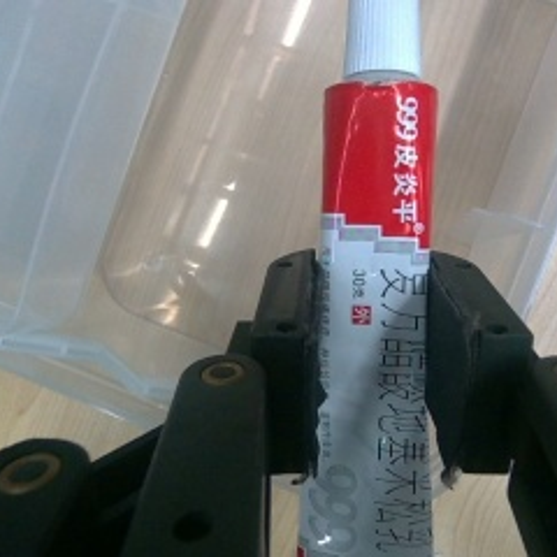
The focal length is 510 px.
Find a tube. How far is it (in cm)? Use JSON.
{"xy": [365, 516], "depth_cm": 10.0}
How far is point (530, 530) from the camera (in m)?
0.072
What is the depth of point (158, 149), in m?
0.262
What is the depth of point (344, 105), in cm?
9.5
